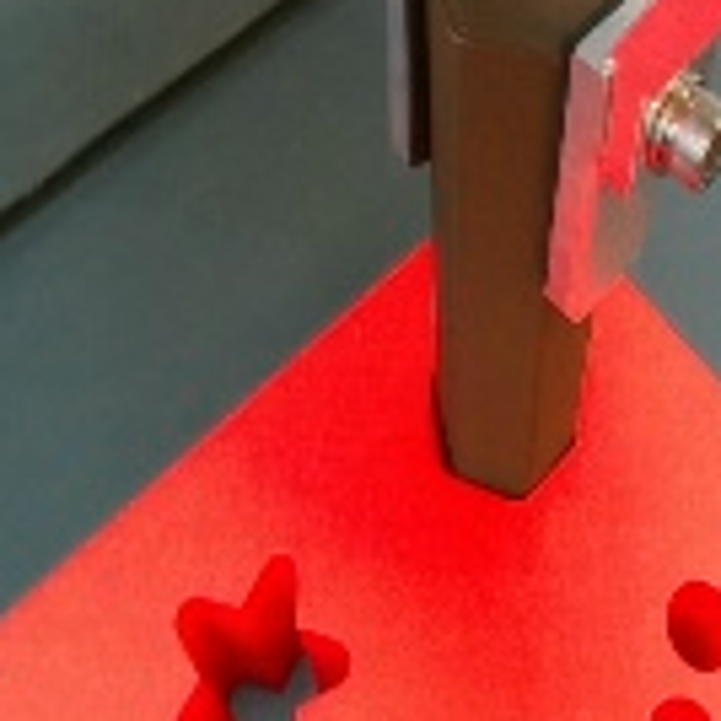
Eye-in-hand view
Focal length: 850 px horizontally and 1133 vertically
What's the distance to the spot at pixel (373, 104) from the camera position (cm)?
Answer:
30.4 cm
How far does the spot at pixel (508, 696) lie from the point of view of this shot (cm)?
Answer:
16.9 cm
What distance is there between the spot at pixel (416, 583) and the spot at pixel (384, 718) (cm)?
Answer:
2.2 cm
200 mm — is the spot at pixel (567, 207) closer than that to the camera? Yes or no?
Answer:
yes
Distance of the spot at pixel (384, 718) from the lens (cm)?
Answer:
17.0 cm
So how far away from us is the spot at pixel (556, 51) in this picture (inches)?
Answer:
4.5 in
